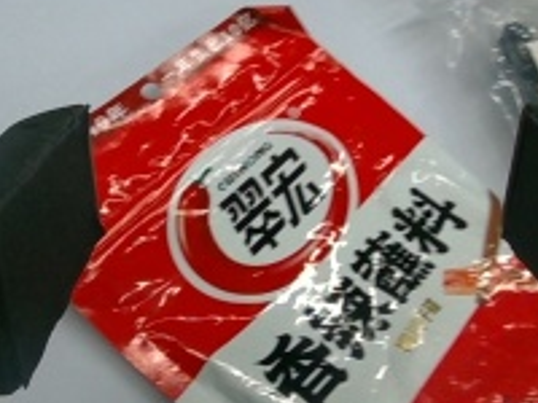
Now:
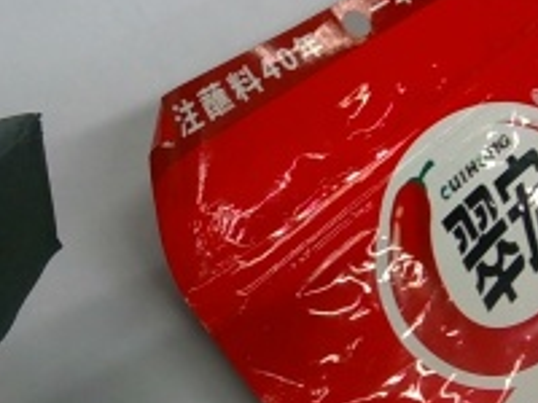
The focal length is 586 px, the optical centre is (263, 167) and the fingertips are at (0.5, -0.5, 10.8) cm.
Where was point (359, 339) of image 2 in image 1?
[160, 284]
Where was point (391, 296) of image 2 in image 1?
[180, 256]
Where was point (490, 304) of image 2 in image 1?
[255, 252]
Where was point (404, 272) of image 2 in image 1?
[189, 240]
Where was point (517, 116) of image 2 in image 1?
[278, 128]
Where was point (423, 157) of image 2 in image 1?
[203, 166]
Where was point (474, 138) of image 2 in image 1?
[245, 147]
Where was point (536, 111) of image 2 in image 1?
[291, 122]
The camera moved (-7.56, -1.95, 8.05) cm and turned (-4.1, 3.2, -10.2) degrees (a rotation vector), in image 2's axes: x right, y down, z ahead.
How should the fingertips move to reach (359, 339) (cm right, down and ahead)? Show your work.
Same point in image 1: (160, 284)
Lens distortion: small
Corrected for the turn = (160, 284) rotated by (4.1, -3.2, 10.2) degrees = (112, 219)
Shift in x = 112 - 359 = -247 px
Pixels from centre = 112 - 263 = -151 px
Depth = (focal length × move right - pixels from centre × move ahead) / shift = (586 × (-7.56) - (-151) × 8.05) / (-247) = (-4430.16 - (-1215.55)) / (-247) = -3214.61 / (-247) = 13.0 cm
Right of the camera = (x - centre x) × depth / focal length = (359 - 263) × 13.0 / 586 = 2.1 cm
Down from the camera = (y - centre y) × depth / focal length = (339 - 167) × 13.0 / 586 = 3.8 cm
From the fingertips = (right, down, depth) - fingertips = (2.1, 3.8, 13.0) - (0.5, -0.5, 10.8) = (1.6, 4.3, 2.2) cm
If I closed now, would that point be between the fingertips? no
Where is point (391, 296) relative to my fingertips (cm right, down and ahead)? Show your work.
Same point in image 1: (180, 256)
Lens distortion: small
Corrected for the turn = (180, 256) rotated by (4.1, -3.2, 10.2) degrees = (136, 195)
Shift in x = 136 - 391 = -255 px
Pixels from centre = 136 - 263 = -127 px
Depth = (focal length × move right - pixels from centre × move ahead) / shift = (586 × (-7.56) - (-127) × 8.05) / (-255) = (-4430.16 - (-1022.35)) / (-255) = -3407.81 / (-255) = 13.4 cm
Right of the camera = (x - centre x) × depth / focal length = (391 - 263) × 13.4 / 586 = 2.9 cm
Down from the camera = (y - centre y) × depth / focal length = (296 - 167) × 13.4 / 586 = 2.9 cm
From the fingertips = (right, down, depth) - fingertips = (2.9, 2.9, 13.4) - (0.5, -0.5, 10.8) = (2.4, 3.4, 2.6) cm
If I closed now, would that point be between the fingertips? no
